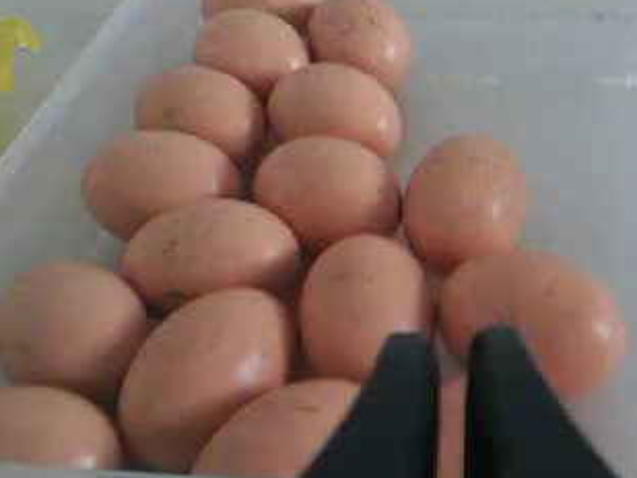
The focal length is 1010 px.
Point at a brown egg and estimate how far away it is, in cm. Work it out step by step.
Pixel: (466, 194)
Opposite edges: (405, 201), (526, 201)
Size in pixels = 526 - 405 = 121 px
True size ≈ 4.2 cm
Distance from the camera = focal length * true size / size in pixels = 1010 * 4.2 / 121 = 35.1 cm
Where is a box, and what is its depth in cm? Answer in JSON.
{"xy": [563, 17], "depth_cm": 51.8}
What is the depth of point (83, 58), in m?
0.40
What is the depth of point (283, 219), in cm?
35.1
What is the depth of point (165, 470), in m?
0.28
